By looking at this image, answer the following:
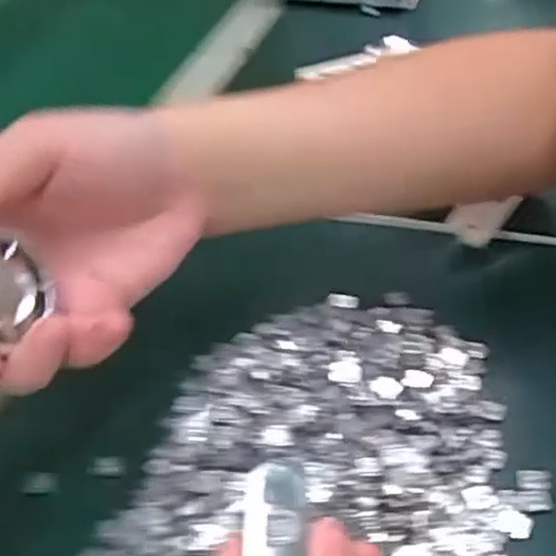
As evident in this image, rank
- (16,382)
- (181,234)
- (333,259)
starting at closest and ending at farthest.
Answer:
(16,382) → (181,234) → (333,259)

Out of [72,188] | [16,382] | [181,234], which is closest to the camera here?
[16,382]

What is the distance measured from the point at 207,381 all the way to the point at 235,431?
0.124 feet

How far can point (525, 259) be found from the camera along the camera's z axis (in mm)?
421

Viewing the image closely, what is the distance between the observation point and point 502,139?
1.116 ft

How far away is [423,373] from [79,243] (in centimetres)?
17.2

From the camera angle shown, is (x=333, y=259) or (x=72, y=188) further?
(x=333, y=259)

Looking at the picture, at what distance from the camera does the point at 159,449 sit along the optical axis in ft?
1.092

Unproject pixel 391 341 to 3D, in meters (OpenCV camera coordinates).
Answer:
(0.060, 0.034, 0.366)

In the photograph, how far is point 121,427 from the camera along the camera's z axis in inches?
13.82

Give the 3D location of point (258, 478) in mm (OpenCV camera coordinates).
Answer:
(-5, 63, 220)

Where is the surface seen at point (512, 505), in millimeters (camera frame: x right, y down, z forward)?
(102, 100, 292)

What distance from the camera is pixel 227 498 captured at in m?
0.308

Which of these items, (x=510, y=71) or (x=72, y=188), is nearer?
(x=72, y=188)

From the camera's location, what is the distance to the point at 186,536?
0.302 m

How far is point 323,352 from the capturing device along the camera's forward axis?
36.1 cm

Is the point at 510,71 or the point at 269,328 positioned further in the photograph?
the point at 269,328

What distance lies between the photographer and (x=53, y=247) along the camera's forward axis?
0.267 m

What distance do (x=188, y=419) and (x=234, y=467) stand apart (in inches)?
1.51

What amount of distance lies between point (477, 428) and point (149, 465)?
15.1 centimetres

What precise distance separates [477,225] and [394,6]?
32.9cm

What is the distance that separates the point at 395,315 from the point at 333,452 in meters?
0.100

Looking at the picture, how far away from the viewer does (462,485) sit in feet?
0.978
